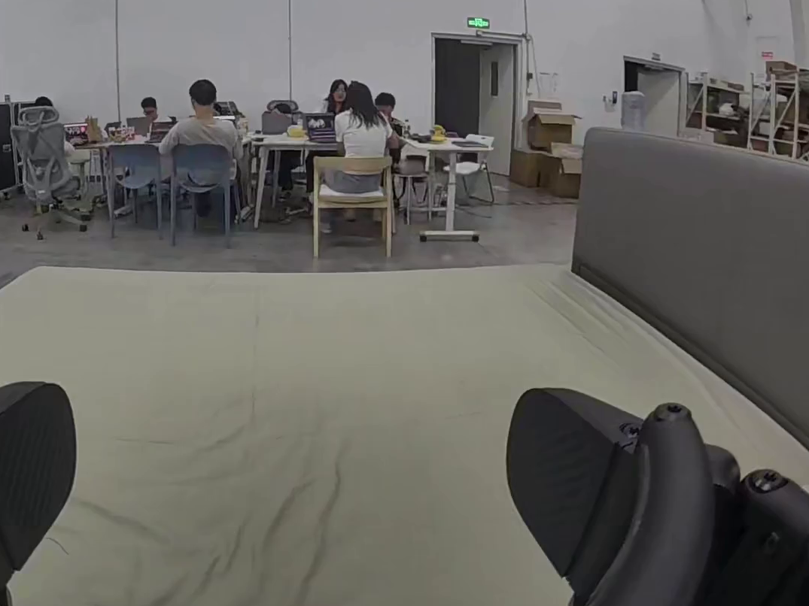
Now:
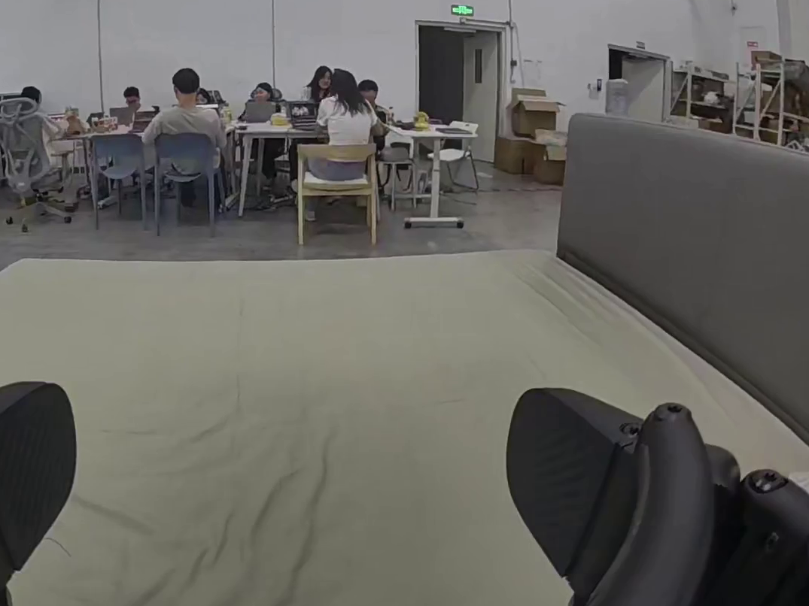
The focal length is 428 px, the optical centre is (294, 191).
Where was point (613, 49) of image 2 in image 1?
[629, 61]
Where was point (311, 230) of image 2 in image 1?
[327, 242]
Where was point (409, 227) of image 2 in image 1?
[425, 240]
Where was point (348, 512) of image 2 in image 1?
[360, 523]
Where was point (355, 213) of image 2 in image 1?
[371, 225]
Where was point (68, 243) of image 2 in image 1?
[83, 251]
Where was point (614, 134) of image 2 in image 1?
[628, 149]
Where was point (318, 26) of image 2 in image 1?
[334, 39]
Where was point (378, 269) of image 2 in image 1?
[394, 282]
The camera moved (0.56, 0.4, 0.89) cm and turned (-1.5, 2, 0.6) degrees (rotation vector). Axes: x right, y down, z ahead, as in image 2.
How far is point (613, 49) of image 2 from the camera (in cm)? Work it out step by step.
Same point in image 1: (629, 61)
Lens distortion: too large to triangulate
Depth ≈ 624.0 cm
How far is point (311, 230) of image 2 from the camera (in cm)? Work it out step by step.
Same point in image 1: (327, 242)
Lens distortion: small
Without the rotation = (327, 242) rotated by (1.5, -2, -0.6) degrees = (312, 230)
Shift in x = 312 - 311 = 1 px, too small to triangulate
Depth ≈ 337.0 cm
